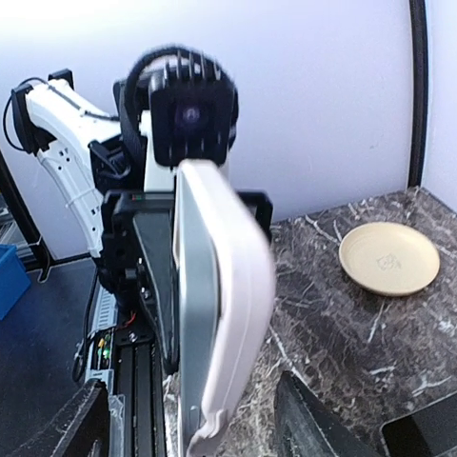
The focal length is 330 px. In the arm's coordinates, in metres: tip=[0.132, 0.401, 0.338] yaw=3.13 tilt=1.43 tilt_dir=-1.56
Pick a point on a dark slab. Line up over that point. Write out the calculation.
Dark slab: at (434, 424)
Going straight down, the gripper lands: below the image
Offset right in the image ≈ 0.248 m
Offset up in the image ≈ 0.050 m
Image right, in the arm's axes = (cos(yaw), sin(yaw)) = (cos(3.13), sin(3.13)) = (-1.000, 0.012)
Image up, in the arm's axes = (-sin(yaw), cos(yaw)) = (-0.012, -1.000)
Move = offset right × image right + offset up × image up = 0.248 × (-1.000, 0.012) + 0.050 × (-0.012, -1.000) = (-0.249, -0.047) m
Goal = tip + move = (0.132, 0.401) + (-0.249, -0.047) = (-0.117, 0.354) m
Length of the move = √((-0.249)² + (-0.047)²) = 0.253 m
Lined up before moving (within 0.02 m)? 0.253 ≥ 0.02, so no
